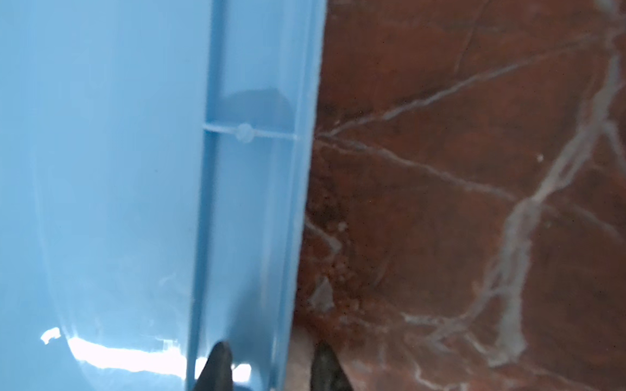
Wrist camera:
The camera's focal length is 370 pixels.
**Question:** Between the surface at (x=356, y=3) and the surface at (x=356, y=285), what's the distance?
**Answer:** It's about 6.7 cm.

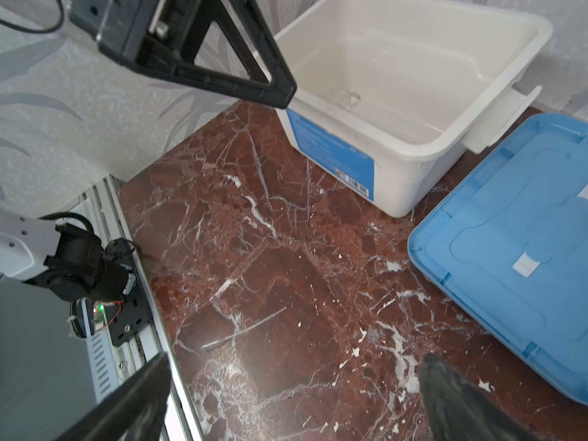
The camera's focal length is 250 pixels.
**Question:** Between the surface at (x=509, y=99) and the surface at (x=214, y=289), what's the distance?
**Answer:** It's about 46.1 cm.

